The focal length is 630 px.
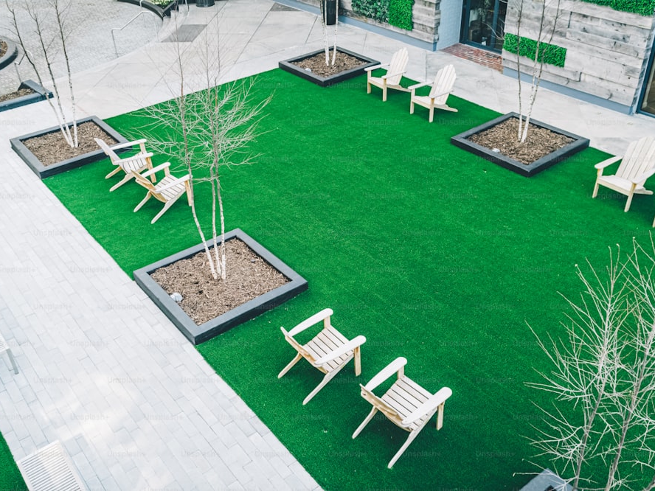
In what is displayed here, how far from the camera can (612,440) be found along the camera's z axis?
22.8ft

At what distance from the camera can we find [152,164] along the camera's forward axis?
38.2 feet

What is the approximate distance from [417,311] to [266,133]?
6.08m

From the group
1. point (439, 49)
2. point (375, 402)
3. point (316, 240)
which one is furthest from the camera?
point (439, 49)

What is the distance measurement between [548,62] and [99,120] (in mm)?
10021

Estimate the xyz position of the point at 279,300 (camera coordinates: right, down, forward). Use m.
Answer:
(-0.67, 0.77, 8.76)

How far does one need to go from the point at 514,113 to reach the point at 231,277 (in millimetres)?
7396

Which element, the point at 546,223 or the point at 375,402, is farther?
the point at 546,223

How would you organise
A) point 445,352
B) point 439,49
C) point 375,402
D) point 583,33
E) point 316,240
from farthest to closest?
point 439,49 → point 583,33 → point 316,240 → point 445,352 → point 375,402

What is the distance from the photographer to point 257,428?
7134mm

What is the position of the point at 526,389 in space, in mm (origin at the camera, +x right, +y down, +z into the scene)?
(2355, 1710, 7517)

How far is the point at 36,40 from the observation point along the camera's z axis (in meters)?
19.0

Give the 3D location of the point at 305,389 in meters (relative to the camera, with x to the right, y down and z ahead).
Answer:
(-0.26, 1.74, 7.57)

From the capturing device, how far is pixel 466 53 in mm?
16883

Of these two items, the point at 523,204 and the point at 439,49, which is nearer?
the point at 523,204

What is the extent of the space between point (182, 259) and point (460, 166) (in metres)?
5.53

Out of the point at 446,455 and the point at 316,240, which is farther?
the point at 316,240

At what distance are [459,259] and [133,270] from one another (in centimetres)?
496

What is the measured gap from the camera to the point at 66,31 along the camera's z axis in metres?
19.6

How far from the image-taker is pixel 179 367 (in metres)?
7.92

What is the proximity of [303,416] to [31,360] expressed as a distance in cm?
368

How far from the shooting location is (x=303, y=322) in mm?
7772

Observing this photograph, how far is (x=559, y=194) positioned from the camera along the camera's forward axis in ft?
36.1
